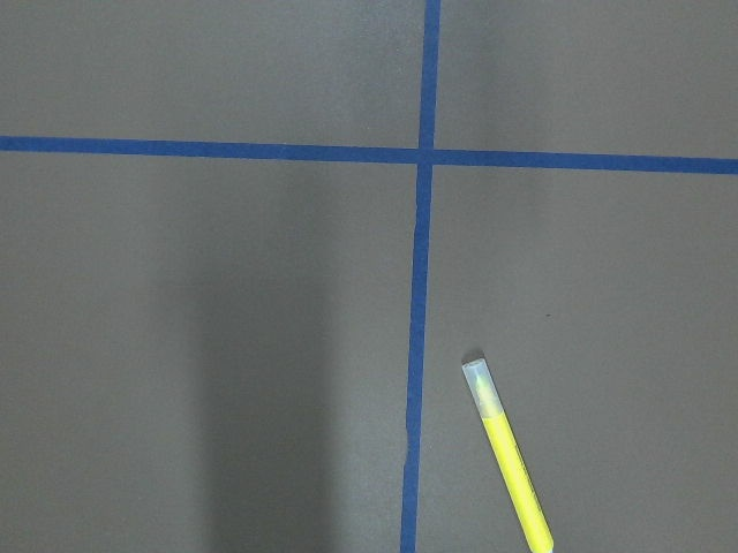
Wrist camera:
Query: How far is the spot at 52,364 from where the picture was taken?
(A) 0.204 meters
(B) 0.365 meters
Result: B
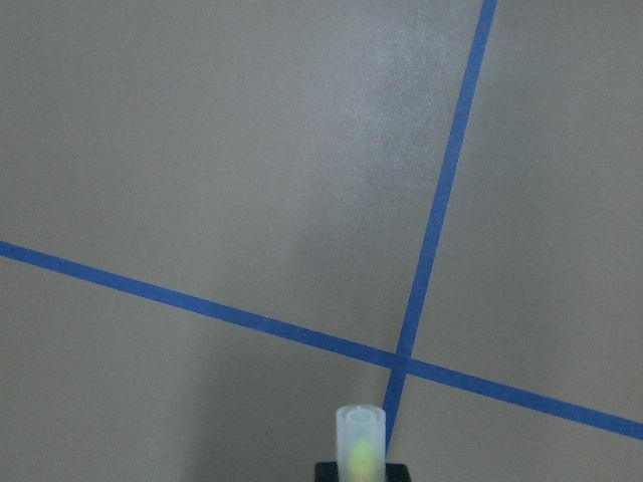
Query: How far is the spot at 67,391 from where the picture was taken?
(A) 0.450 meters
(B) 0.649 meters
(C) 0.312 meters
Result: C
